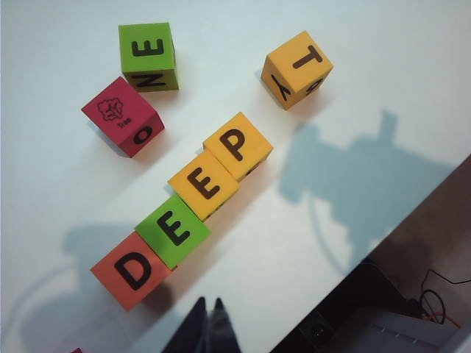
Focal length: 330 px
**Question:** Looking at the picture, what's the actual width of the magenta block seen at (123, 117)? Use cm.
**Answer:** Approximately 6.8 cm.

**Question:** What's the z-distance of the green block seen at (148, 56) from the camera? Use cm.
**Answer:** Approximately 33.5 cm.

